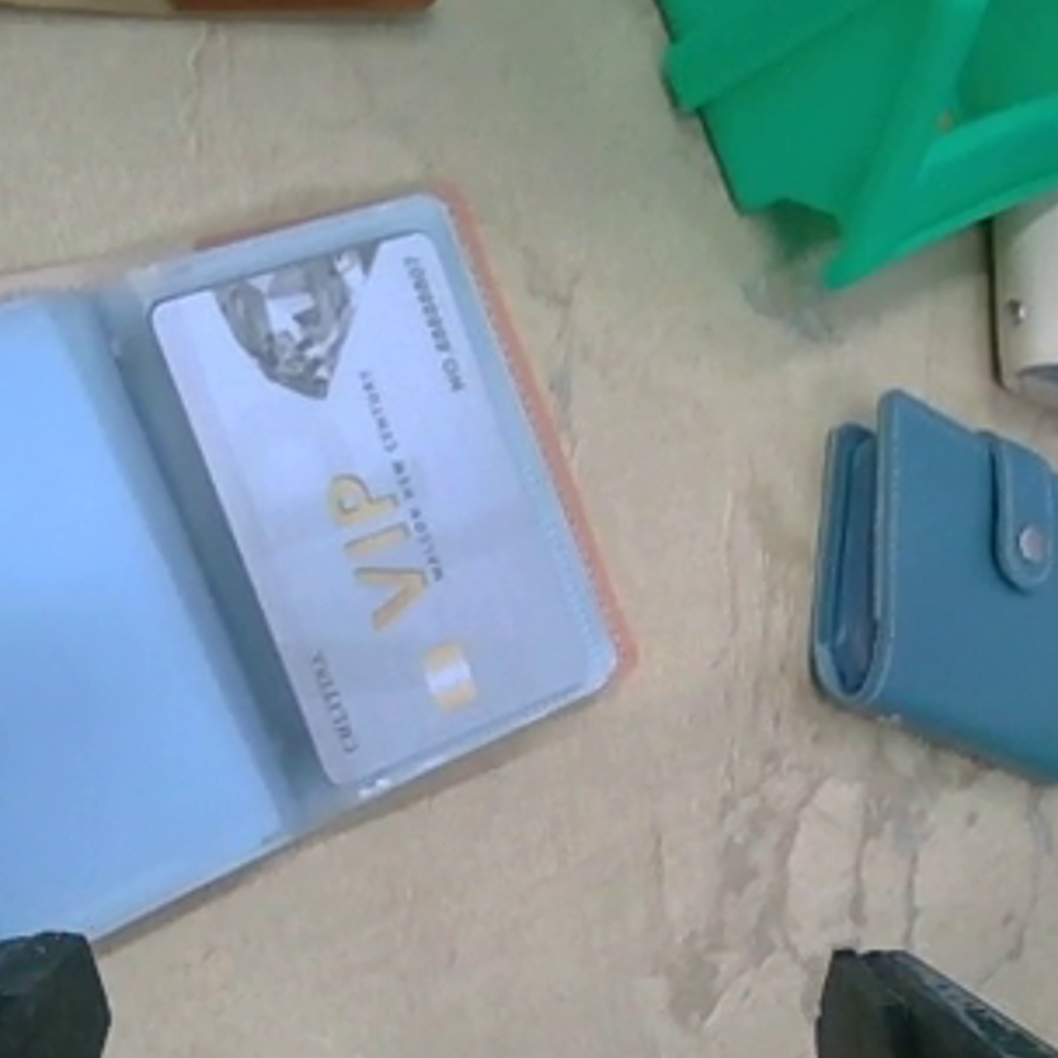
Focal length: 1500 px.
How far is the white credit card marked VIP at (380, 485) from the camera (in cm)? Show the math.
Actual size ≈ 8.8 cm
Edge pixels: (297, 266), (478, 740)
Size in pixels = √((478 − 297)² + (740 − 266)²) = 507 px
Depth = focal length × actual size / size in pixels = 1500 × 8.8 / 507 = 26.0 cm
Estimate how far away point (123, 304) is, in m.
0.25
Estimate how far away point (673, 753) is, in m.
0.33
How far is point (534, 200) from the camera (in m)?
0.32
